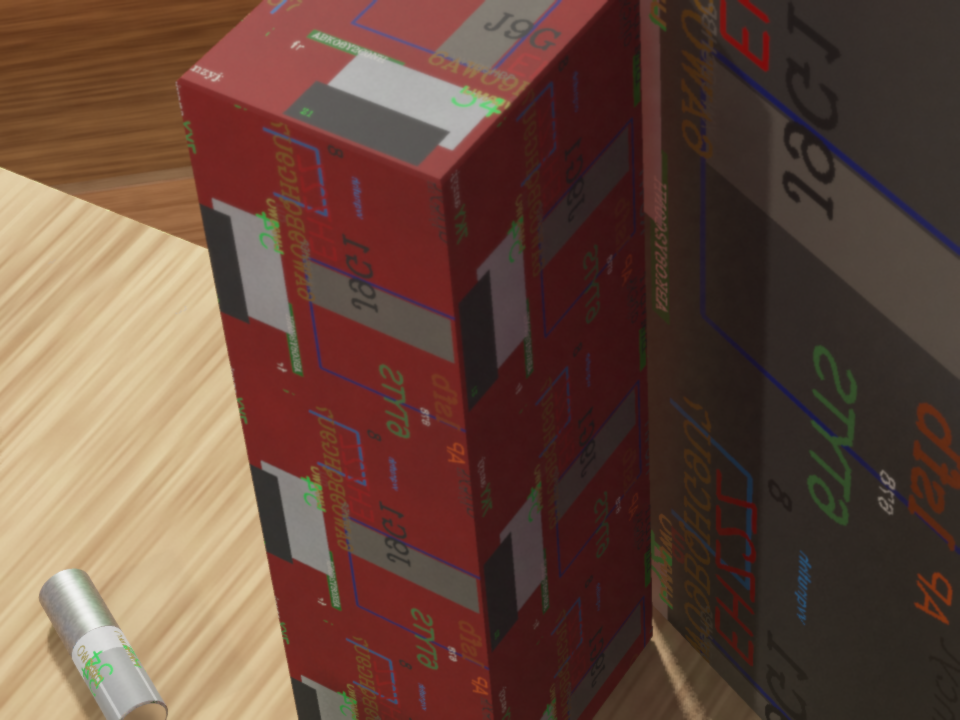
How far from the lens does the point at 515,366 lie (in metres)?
0.51

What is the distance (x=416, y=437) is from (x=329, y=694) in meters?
0.12

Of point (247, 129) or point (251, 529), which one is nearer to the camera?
point (247, 129)

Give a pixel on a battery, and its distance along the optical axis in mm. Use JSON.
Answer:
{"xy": [100, 648], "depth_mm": 633}

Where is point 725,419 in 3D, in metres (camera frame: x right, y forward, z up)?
(0.055, 0.562, -0.013)

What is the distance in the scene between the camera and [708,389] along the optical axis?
56.3cm

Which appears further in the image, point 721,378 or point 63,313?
point 63,313

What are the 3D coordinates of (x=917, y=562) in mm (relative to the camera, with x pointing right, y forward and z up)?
(89, 516, -41)

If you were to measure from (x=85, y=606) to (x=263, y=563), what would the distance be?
5.0cm

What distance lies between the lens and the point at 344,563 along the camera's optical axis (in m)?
0.56

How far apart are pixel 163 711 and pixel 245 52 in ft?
0.68

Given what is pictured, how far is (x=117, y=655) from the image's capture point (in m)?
0.63

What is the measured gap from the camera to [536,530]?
54.9 cm

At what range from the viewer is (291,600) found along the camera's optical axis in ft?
1.92

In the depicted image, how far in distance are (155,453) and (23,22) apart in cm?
120.4

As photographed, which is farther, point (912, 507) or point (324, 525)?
point (324, 525)

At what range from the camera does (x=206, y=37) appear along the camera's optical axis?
72.87 inches

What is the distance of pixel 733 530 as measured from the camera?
0.58m
